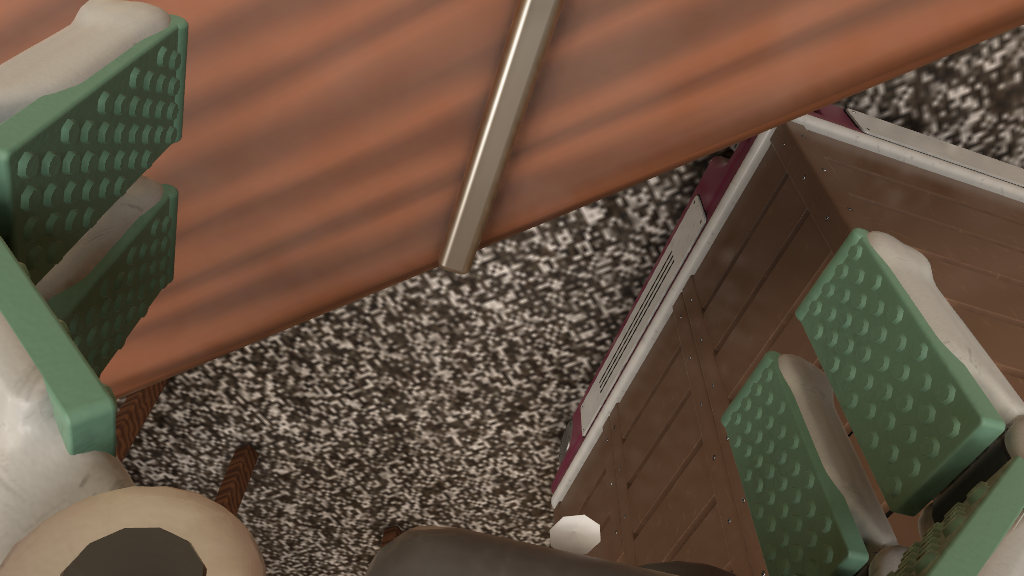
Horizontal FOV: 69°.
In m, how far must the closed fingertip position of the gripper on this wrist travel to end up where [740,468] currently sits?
0.064

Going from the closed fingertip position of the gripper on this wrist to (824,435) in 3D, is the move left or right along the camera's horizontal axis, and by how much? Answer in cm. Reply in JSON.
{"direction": "right", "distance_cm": 5.6}

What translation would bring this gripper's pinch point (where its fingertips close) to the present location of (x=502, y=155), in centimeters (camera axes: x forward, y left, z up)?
(8.2, 0.1, 3.2)

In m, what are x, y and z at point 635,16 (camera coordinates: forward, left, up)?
(0.201, -0.033, 0.072)

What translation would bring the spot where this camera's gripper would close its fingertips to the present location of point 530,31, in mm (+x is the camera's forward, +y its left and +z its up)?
(60, -7, 60)

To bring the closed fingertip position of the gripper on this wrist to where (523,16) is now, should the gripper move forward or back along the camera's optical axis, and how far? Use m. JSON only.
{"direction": "forward", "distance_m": 0.058}

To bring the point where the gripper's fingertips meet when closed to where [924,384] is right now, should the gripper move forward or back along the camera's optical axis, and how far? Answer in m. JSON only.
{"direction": "back", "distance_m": 0.031}

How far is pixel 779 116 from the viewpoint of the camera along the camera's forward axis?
218 mm

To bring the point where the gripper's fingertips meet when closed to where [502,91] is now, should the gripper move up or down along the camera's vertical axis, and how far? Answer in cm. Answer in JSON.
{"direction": "up", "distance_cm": 4.7}

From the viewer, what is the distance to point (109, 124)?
95mm

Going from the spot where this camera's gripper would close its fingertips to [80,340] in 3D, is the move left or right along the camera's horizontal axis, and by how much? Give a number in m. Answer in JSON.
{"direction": "left", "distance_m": 0.058}

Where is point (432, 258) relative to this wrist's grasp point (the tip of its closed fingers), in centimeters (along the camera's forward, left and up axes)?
(11.6, 2.5, 0.3)

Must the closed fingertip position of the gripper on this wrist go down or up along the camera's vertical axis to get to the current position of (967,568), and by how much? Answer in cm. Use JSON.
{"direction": "down", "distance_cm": 3.4}

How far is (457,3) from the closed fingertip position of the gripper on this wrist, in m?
0.095

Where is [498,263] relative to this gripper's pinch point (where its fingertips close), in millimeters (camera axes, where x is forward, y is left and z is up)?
(1042, 19, 32)

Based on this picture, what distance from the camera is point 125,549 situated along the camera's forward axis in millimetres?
47

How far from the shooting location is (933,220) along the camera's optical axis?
2.478ft

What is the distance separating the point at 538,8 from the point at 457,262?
0.083 m
